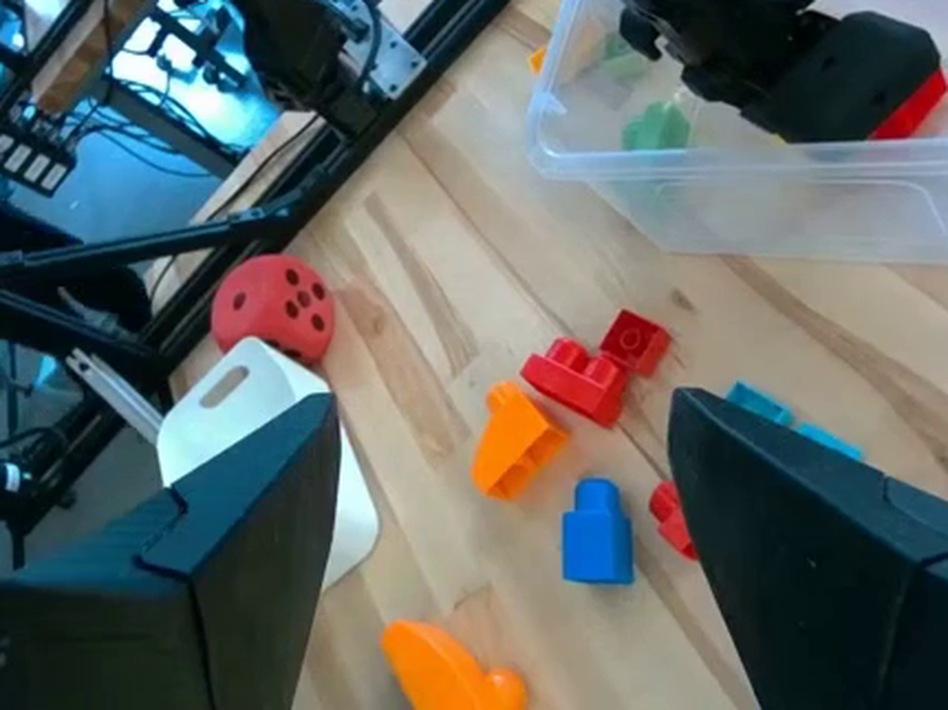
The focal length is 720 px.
The object referred to as the block @ [598, 563] is roughly 0.058 m long.
Edge to edge, the block @ [598, 563] spans 0.038 m.
